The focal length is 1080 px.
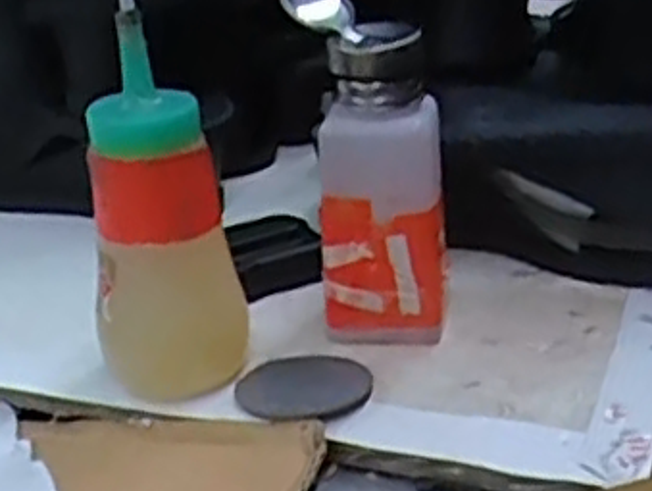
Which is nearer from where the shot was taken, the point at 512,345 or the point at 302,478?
the point at 302,478

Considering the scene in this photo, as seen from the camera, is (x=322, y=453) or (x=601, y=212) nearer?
(x=322, y=453)

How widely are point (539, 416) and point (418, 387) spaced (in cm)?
5.4

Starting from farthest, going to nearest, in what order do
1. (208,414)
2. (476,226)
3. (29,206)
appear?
1. (29,206)
2. (476,226)
3. (208,414)

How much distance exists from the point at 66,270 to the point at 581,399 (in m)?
0.28

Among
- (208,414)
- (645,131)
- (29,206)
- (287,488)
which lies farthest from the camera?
(29,206)

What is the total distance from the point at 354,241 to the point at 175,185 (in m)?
0.09

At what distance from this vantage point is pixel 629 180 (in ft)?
1.71

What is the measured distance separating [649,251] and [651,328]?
0.238 ft

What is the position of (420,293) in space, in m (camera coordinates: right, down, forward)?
(0.042, 0.022, 0.484)

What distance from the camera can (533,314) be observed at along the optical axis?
0.51 meters

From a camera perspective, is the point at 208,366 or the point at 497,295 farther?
the point at 497,295

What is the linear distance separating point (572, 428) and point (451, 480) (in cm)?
5.5

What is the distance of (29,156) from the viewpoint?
0.64 m

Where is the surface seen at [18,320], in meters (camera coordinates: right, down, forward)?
(-0.154, 0.038, 0.542)

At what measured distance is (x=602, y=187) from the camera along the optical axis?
20.76 inches

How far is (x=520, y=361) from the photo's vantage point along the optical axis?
470mm

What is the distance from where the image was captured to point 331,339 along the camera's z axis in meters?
0.50

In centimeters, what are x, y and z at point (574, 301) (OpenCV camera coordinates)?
(11.9, 2.7, 51.4)

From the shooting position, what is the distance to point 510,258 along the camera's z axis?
55.9cm

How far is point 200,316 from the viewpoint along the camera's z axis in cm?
45.2

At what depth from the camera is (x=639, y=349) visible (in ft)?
1.55

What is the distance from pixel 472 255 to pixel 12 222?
10.86 inches
